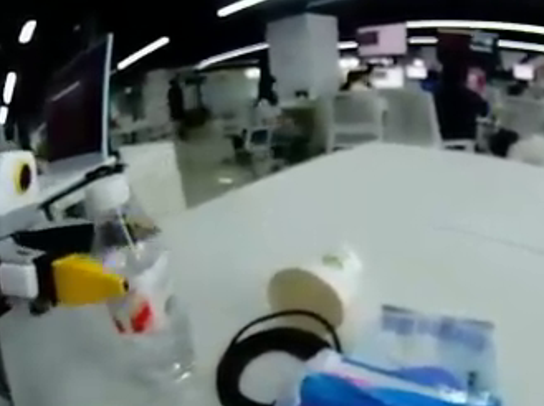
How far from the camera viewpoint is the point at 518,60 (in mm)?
4177

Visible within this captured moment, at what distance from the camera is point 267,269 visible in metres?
0.43

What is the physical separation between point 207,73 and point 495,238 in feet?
19.88

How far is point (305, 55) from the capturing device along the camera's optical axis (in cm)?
555.7

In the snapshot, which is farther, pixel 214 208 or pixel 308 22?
pixel 308 22

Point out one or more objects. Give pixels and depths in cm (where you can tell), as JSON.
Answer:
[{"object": "bottle", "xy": [146, 299], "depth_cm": 23.6}, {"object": "pale roll", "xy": [314, 283], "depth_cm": 28.1}, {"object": "black ring", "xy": [273, 357]}]

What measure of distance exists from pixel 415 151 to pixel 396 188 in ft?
1.25

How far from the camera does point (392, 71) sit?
3366 mm

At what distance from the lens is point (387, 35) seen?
124.30 inches

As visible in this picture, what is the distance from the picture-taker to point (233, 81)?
5.83 meters

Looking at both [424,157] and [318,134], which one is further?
[318,134]

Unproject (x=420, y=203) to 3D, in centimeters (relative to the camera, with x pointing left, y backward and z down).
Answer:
(-25.8, -57.7, -0.5)

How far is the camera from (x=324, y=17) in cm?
556.1

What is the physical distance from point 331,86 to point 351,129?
3.17 meters

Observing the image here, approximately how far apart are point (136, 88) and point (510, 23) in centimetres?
616.5

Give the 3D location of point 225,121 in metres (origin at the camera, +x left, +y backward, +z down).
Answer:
(0.803, -5.831, -1.402)

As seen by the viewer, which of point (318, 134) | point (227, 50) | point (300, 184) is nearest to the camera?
point (300, 184)

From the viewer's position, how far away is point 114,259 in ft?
0.73
